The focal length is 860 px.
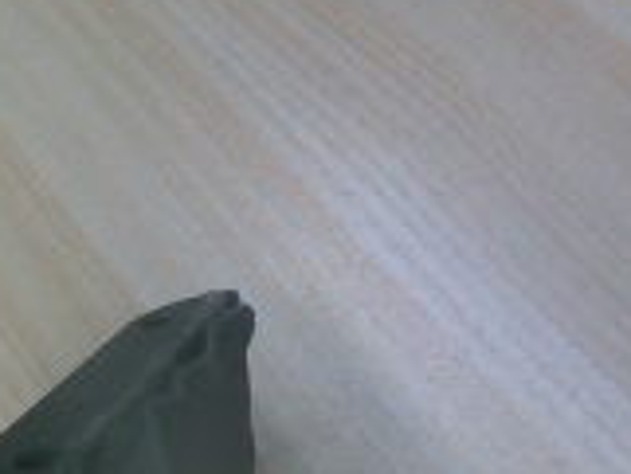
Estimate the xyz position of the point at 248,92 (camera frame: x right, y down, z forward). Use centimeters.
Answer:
(-0.9, -2.2, 14.0)

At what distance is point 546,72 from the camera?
0.132 meters

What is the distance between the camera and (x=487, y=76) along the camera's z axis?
0.134m

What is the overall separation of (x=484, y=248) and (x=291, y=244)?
27mm

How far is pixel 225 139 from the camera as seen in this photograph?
5.35 inches

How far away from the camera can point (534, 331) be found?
4.30 inches

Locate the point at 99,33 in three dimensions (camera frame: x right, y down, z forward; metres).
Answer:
(-0.034, -0.033, 0.152)

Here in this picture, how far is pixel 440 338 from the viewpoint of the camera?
111 mm

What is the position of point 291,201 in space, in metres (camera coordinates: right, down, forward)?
(-0.003, -0.005, 0.128)

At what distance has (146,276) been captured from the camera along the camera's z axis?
0.411ft

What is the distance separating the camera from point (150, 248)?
5.02 inches

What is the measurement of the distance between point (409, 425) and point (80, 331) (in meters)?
0.047

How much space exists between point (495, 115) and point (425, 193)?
0.018 m

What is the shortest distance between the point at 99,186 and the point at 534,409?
0.072m

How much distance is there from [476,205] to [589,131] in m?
0.022

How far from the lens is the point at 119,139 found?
13.9 centimetres

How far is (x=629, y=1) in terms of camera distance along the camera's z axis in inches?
5.38

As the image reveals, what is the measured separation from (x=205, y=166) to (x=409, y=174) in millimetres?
30
